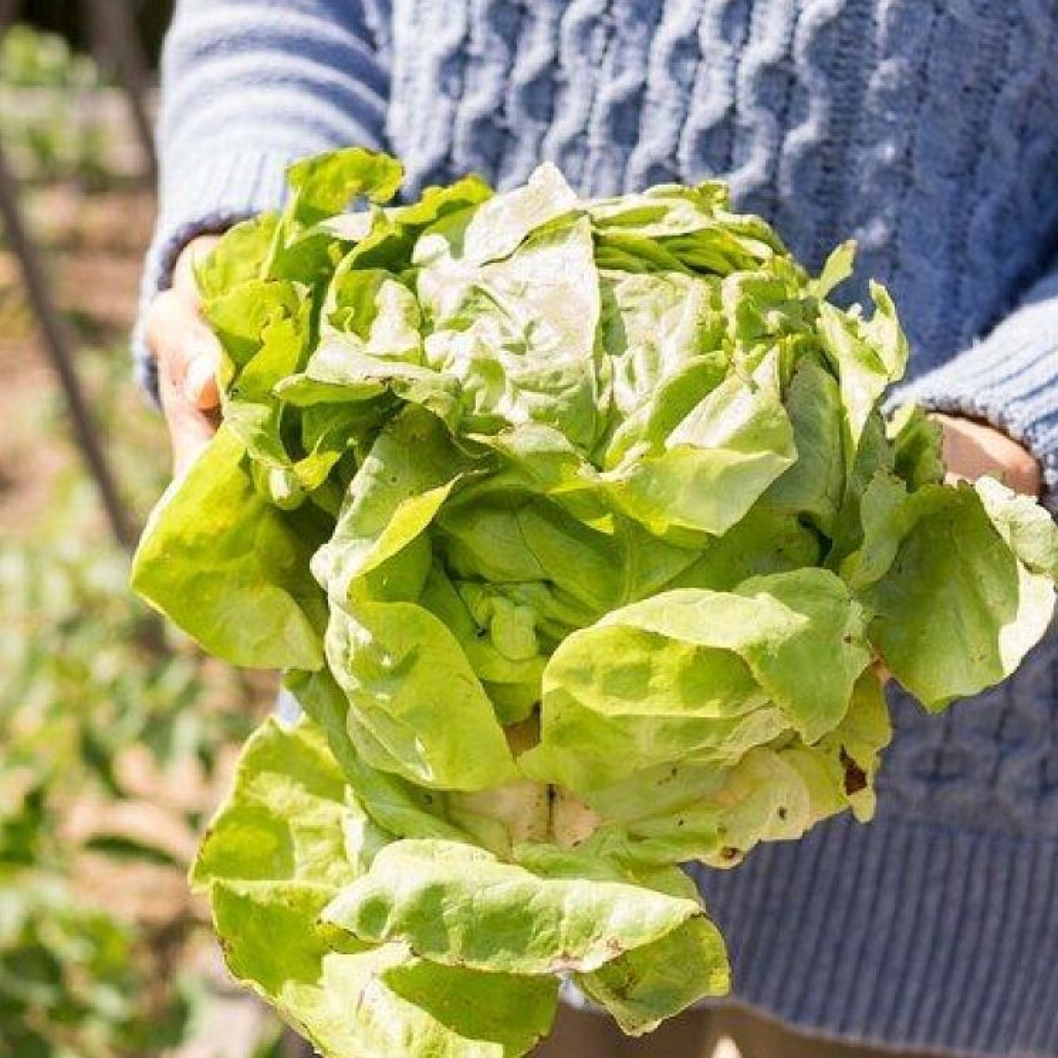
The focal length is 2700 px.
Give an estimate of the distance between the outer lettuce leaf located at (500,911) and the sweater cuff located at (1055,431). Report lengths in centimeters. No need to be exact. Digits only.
33
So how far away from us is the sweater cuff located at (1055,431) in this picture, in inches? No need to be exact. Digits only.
46
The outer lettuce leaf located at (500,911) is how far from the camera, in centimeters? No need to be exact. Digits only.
101
